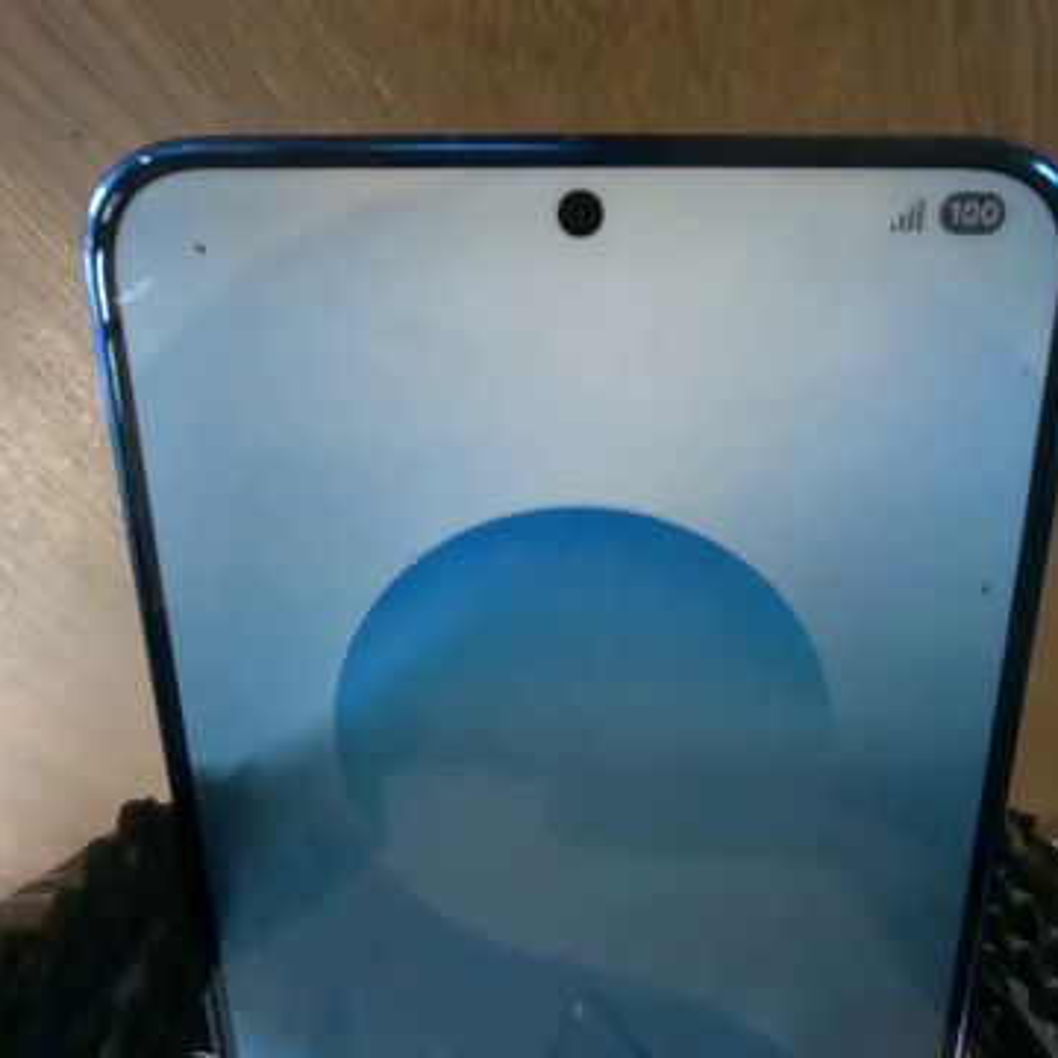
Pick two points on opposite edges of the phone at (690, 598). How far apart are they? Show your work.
Physical span ≈ 7.5 cm
Edge pixels: (142, 598), (1035, 598)
Span in pixels = 1035 − 142 = 893 px
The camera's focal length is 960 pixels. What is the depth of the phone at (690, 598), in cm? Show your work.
Distance = focal length × physical span ÷ span in pixels = 960 × 7.5 ÷ 893 = 8.1 cm
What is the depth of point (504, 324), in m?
0.074
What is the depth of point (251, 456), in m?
0.078
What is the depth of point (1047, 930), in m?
0.076
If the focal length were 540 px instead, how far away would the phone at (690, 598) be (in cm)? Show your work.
Distance = focal length × physical span ÷ span in pixels = 540 × 7.5 ÷ 893 = 4.5 cm
